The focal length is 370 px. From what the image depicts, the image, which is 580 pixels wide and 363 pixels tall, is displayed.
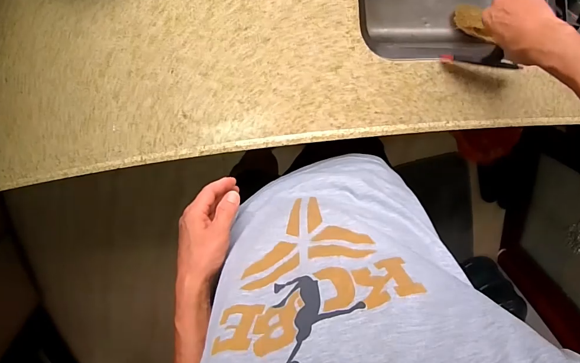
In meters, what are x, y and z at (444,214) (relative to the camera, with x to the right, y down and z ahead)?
(0.644, 0.136, 1.431)

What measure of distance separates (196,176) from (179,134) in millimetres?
798

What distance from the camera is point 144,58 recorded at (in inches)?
19.86

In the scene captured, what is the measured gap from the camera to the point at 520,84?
20.14 inches

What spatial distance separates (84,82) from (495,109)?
679mm

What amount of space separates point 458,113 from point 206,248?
1.411ft

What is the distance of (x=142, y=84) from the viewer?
521mm

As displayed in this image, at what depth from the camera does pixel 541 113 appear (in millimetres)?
527

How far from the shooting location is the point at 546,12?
27.4cm

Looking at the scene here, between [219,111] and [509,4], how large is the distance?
1.379 ft

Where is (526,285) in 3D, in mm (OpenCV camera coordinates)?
(1028, 454, 1306)

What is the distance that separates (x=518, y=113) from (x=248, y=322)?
1.779ft

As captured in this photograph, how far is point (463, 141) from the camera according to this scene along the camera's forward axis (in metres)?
1.08

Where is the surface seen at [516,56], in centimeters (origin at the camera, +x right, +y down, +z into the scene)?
(23.1, -13.3, 31.0)

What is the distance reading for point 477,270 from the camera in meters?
1.40

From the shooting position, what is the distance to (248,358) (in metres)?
0.26

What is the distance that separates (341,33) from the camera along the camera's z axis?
49.6 centimetres
